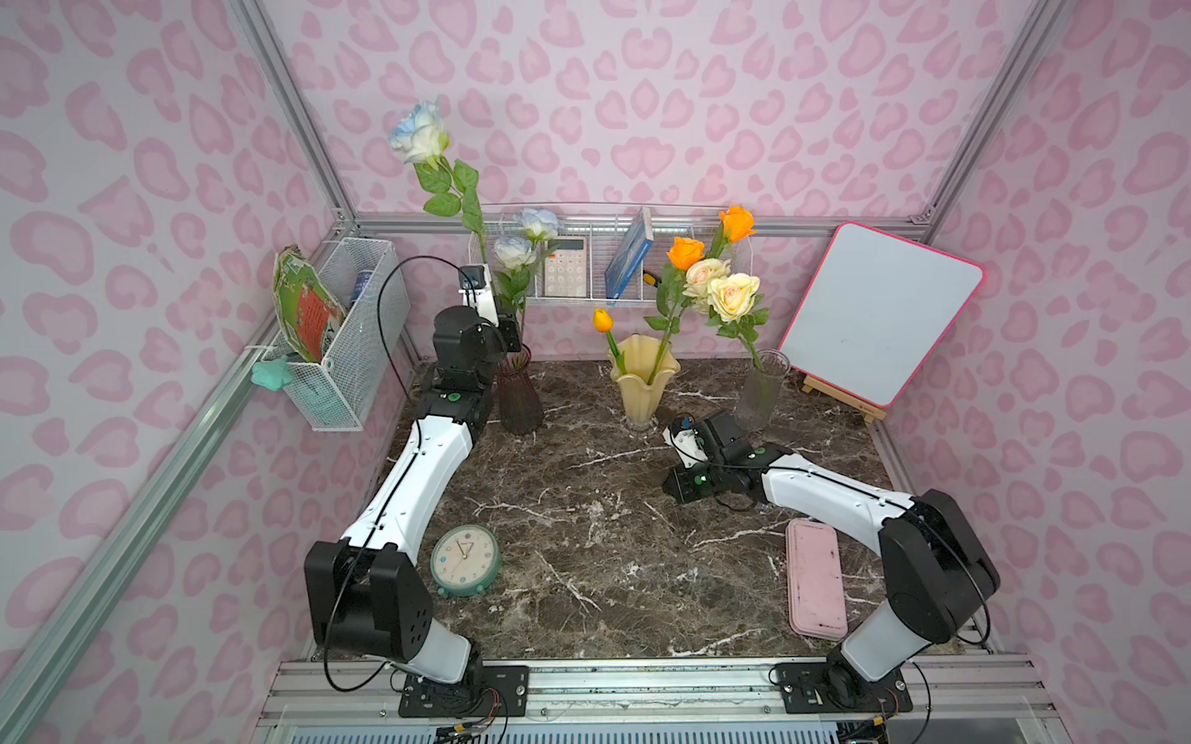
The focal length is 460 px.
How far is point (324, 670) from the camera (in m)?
0.399
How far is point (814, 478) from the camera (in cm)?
58.2
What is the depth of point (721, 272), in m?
0.739
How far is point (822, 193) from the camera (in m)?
0.942
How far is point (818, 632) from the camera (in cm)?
78.7
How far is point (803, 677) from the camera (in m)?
0.757
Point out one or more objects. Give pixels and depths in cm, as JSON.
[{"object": "wooden easel stand", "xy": [869, 413], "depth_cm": 108.0}, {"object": "clear glass vase", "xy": [768, 366], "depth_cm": 100.4}, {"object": "green red paper fan", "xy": [308, 312], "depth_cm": 76.9}, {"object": "teal hook toy", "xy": [273, 374], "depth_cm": 63.7}, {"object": "yellow flower-shaped vase", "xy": [639, 395], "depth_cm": 94.0}, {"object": "blue book", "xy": [626, 262], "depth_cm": 91.3}]
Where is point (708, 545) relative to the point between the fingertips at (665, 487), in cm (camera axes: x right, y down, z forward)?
8.7, 11.6, 1.5
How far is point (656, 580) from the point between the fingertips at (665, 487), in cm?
17.0
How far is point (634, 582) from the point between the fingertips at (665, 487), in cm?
18.4
